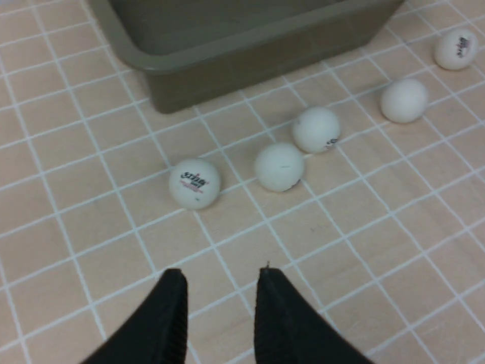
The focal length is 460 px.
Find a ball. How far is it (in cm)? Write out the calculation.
Pixel: (280, 165)
Endpoints: (261, 184), (297, 149)
Apparent size = √((297 - 261)² + (184 - 149)²) = 50 px
Actual size ≈ 3.8 cm
Distance = focal length · actual size / apparent size = 460 · 3.8 / 50 = 35.0 cm
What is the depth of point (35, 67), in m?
0.419
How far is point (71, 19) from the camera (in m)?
0.460
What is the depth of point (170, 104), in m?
0.387
